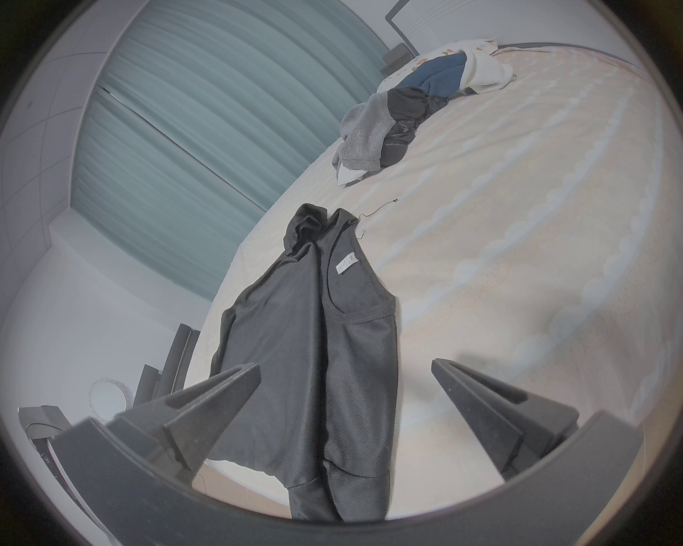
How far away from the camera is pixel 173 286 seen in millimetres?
1876

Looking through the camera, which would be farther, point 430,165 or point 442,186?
point 430,165

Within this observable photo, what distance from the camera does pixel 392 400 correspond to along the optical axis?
115 millimetres

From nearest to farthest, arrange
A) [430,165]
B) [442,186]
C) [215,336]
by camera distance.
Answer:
[442,186], [430,165], [215,336]

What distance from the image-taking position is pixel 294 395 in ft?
0.571

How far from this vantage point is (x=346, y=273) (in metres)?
0.233

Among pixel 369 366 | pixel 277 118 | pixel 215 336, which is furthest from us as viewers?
pixel 277 118

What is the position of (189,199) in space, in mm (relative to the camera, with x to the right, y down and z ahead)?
(-1403, -688, 1339)

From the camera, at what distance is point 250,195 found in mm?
1453

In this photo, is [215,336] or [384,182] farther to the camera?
[215,336]

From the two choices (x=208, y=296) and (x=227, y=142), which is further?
(x=208, y=296)

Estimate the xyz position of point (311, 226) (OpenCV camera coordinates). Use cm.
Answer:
(-5.0, -7.8, 30.2)

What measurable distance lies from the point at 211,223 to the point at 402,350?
78.59 inches

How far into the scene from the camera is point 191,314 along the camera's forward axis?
6.345ft

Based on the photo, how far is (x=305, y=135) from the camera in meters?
1.210

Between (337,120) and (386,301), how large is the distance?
156.6 centimetres

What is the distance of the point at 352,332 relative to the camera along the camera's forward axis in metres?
0.176

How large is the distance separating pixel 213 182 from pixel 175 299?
159.0 cm

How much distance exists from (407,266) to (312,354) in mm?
137

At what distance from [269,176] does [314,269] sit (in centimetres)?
147.7

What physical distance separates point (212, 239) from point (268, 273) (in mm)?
1719

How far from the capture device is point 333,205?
381 mm

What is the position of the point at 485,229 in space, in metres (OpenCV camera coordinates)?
(0.123, -0.037, 0.129)
